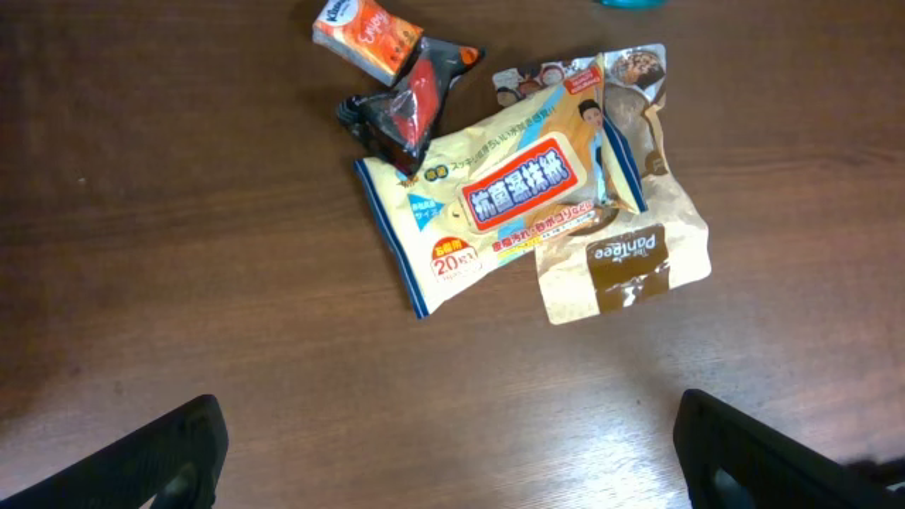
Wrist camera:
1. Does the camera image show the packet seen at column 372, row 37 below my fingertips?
no
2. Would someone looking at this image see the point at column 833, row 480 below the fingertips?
yes
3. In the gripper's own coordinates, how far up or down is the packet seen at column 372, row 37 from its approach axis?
up by 6.8 cm
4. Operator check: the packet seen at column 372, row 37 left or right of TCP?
left
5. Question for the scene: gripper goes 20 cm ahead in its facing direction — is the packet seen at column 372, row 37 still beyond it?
yes
